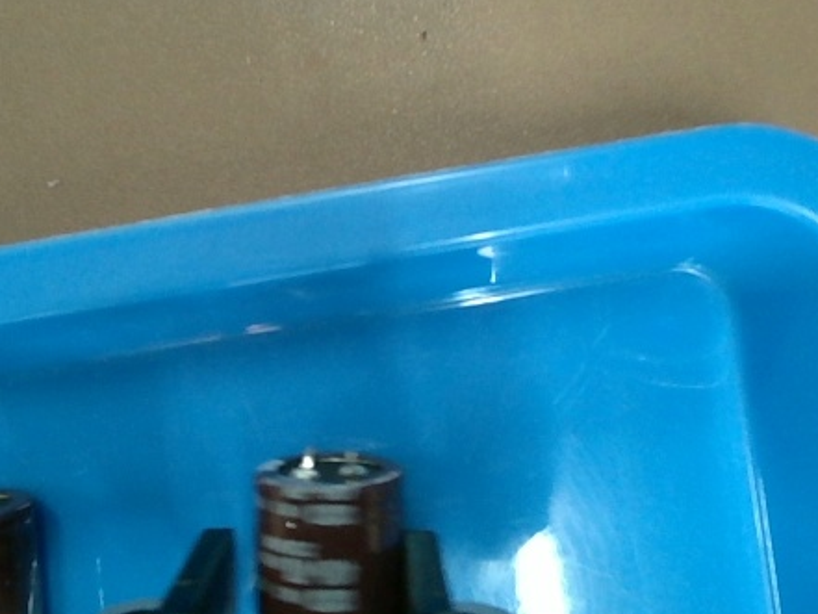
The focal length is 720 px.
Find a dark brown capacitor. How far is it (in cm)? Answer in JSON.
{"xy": [329, 509], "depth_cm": 13.2}
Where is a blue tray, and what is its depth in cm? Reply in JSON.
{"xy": [646, 366], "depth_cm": 15.8}
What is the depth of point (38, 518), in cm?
16.4
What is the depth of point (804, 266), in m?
0.14
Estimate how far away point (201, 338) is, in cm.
16.0
